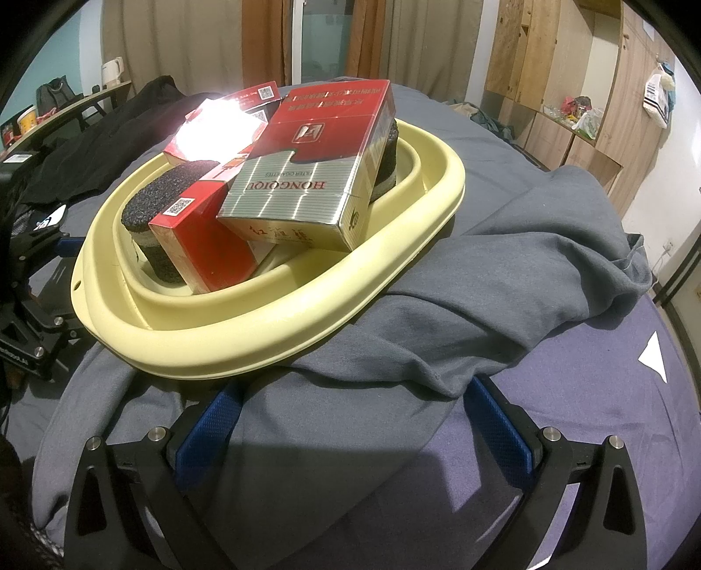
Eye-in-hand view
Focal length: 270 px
Q: For this image, determine the depth of the spot at column 533, row 404. Use inches.
A: The camera is 4.2 inches from the spot at column 533, row 404.
Q: Guess how far the spot at column 195, row 220 is from the lens. Use inches.
A: That's 3.5 inches.
Q: Looking at this photo, is the spot at column 536, row 117 farther from the camera than the spot at column 529, row 236? Answer yes or no.
A: yes
Q: Hey, which is nearer the camera, the spot at column 525, row 389 or the spot at column 316, row 158?
A: The spot at column 316, row 158 is closest.
Q: 4 inches: is the spot at column 184, row 431 farther than that from the camera? Answer yes or no.
A: no
